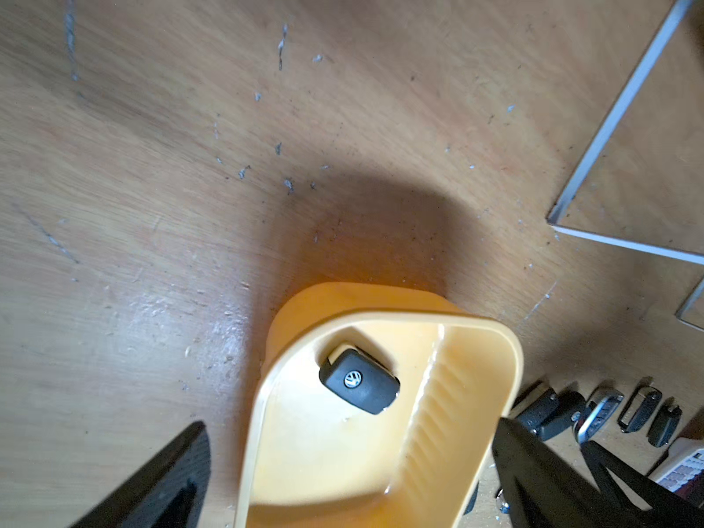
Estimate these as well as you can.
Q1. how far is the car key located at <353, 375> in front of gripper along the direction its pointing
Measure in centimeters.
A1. 9.1

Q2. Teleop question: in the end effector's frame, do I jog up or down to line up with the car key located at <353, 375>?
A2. down

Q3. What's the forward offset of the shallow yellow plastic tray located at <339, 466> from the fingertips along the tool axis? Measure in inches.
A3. 3.9

